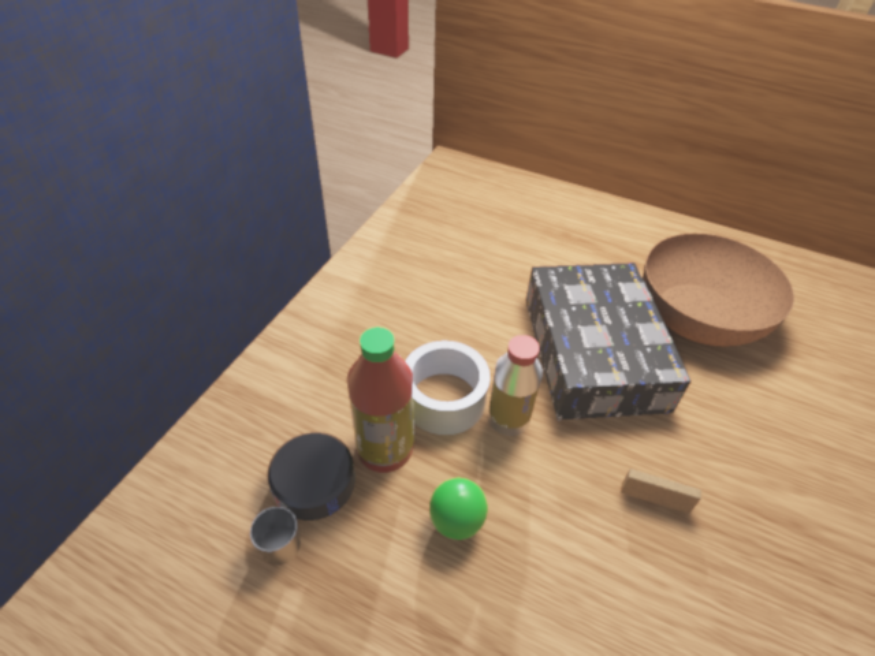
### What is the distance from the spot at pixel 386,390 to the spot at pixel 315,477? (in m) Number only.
0.128

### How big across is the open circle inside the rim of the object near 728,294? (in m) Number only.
0.178

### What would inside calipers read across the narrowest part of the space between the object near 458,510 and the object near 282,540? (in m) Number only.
0.123

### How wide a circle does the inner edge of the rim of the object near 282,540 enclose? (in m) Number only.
0.040

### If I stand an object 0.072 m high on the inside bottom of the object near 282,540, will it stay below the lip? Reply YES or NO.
NO

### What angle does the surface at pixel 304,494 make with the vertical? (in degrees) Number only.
90

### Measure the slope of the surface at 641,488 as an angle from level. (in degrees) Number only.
89

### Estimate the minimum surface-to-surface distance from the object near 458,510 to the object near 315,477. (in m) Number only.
0.081

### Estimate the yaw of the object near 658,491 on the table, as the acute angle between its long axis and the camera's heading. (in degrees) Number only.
73

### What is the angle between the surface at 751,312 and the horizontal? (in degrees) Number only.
42

